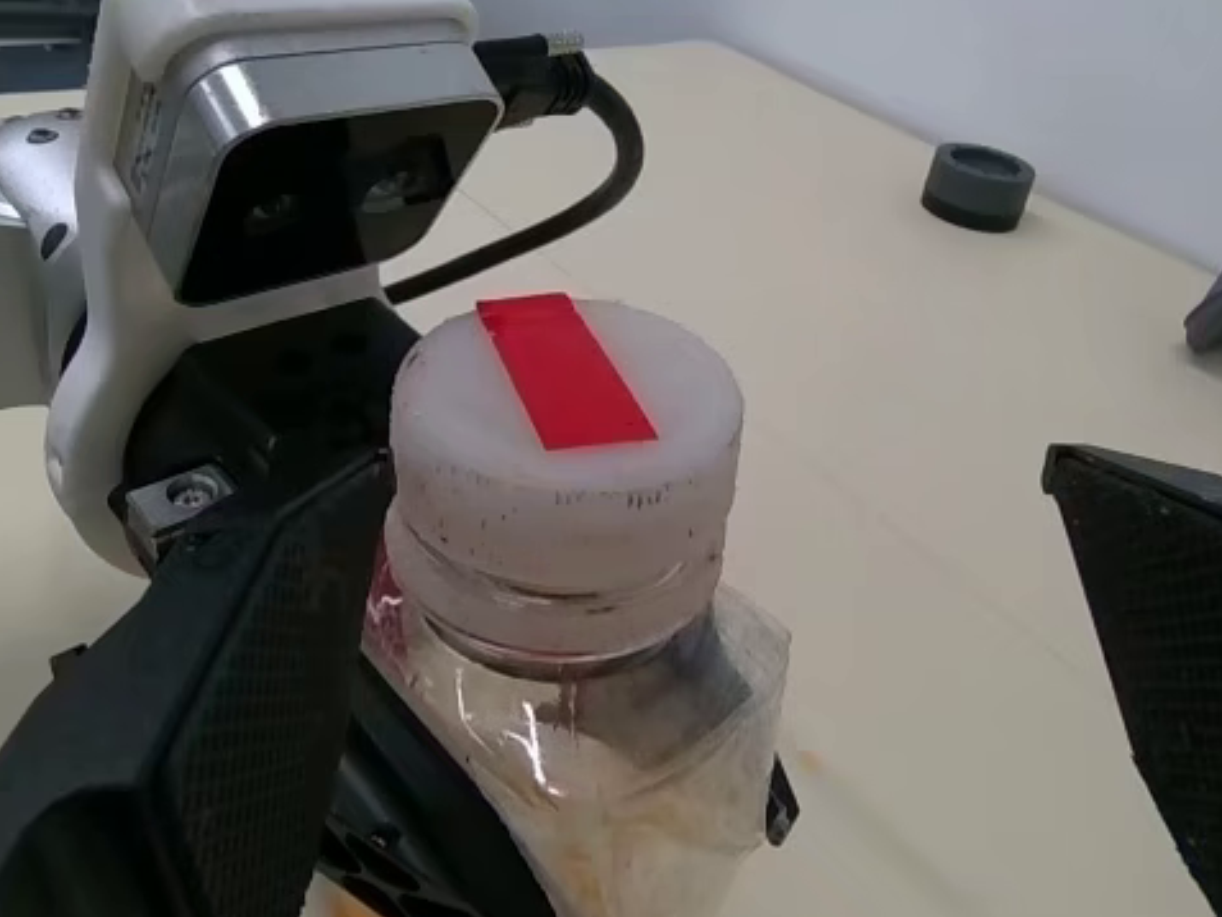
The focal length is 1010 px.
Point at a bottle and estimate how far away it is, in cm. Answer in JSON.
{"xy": [557, 623], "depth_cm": 11.0}
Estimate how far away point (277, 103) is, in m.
0.120
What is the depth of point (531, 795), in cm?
11.5
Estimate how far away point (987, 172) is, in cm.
67.4
